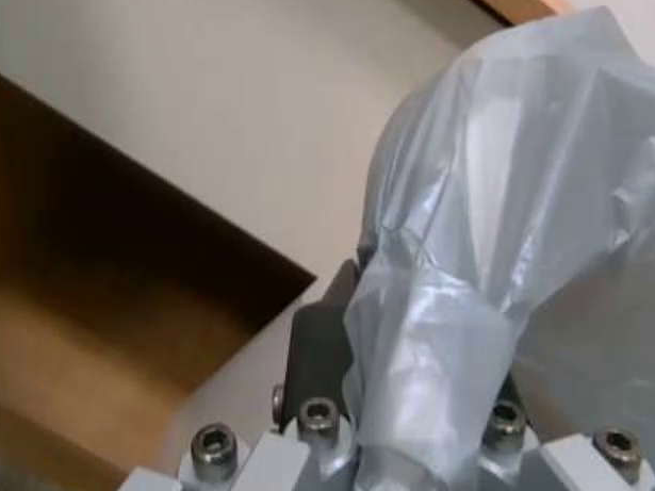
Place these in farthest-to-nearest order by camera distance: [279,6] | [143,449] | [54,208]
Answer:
[54,208] > [143,449] > [279,6]

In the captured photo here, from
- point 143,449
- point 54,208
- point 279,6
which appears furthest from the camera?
point 54,208

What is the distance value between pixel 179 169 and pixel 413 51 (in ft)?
0.454

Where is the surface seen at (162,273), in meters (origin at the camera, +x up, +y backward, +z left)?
(-0.023, -0.584, 0.184)

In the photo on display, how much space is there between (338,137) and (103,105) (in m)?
0.131

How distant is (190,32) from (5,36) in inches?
4.22

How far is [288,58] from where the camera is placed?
0.267 meters

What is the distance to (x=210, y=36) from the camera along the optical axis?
269 mm

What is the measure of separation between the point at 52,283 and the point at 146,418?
5.65 inches

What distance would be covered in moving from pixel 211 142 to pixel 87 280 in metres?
0.308

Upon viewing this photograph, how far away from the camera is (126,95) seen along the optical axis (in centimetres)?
28.9

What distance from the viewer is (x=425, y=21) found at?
25.0 centimetres

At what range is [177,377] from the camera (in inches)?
20.05

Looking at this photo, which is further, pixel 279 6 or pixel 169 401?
pixel 169 401

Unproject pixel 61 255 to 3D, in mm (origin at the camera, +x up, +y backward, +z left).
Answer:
(-7, -533, 271)

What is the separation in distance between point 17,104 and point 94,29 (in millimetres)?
173

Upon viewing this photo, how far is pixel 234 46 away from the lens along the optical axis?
0.882ft

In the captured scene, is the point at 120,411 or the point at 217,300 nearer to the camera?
the point at 120,411

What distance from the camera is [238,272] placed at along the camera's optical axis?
63.8 cm

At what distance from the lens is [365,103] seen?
0.270 metres

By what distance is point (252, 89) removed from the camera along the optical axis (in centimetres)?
27.6

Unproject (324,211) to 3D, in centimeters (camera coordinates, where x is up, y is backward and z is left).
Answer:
(1.4, -29.6, 0.2)

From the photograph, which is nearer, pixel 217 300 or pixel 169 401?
pixel 169 401
